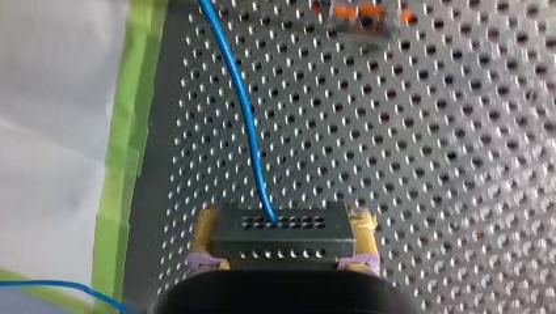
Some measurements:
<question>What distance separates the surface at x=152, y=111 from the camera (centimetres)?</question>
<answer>Roughly 38.2 cm</answer>
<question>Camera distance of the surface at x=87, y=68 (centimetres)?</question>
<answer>Roughly 39.5 cm</answer>
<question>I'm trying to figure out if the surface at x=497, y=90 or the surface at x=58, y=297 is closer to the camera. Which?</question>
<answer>The surface at x=497, y=90</answer>
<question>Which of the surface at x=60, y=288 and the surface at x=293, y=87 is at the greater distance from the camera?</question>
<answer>The surface at x=60, y=288</answer>
